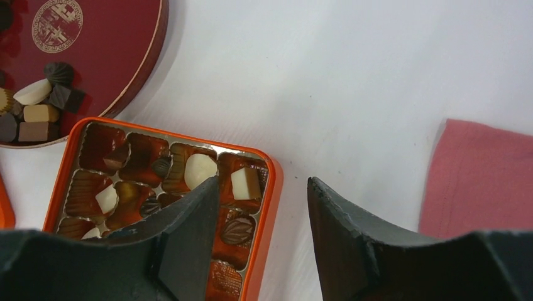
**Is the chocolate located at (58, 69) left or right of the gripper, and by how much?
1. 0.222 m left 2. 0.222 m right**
1

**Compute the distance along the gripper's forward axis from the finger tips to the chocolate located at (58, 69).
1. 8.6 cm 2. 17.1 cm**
2

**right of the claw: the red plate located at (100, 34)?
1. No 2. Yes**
1

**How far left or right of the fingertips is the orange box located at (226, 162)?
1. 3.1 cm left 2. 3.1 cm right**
1

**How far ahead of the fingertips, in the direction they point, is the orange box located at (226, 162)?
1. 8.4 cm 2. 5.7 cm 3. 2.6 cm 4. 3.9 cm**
2

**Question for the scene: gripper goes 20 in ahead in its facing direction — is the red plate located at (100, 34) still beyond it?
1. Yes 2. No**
2

